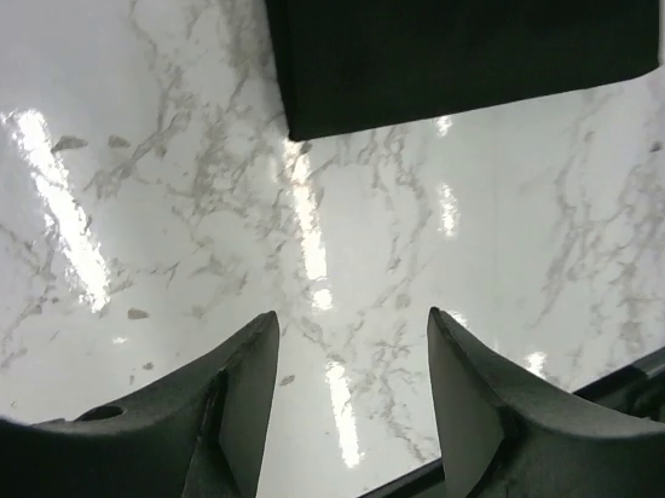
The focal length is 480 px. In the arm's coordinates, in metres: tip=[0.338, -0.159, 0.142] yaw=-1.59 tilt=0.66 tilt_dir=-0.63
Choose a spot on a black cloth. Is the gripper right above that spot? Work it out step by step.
Black cloth: at (380, 47)
Going straight down, the gripper lands at: (257, 220)
Error right in the image ≈ 0.067 m
Error up in the image ≈ 0.088 m
Image right, in the arm's axes = (cos(yaw), sin(yaw)) = (cos(-1.59), sin(-1.59)) = (-0.019, -1.000)
Image up, in the arm's axes = (-sin(yaw), cos(yaw)) = (1.000, -0.019)
Move = error right × image right + error up × image up = 0.067 × (-0.019, -1.000) + 0.088 × (1.000, -0.019) = (0.087, -0.069) m
Target = tip + move = (0.338, -0.159) + (0.087, -0.069) = (0.425, -0.228) m
Distance to move = √(0.087² + (-0.069)²) = 0.111 m
Lined up (within 0.02 m)? 0.111 ≥ 0.02, so no
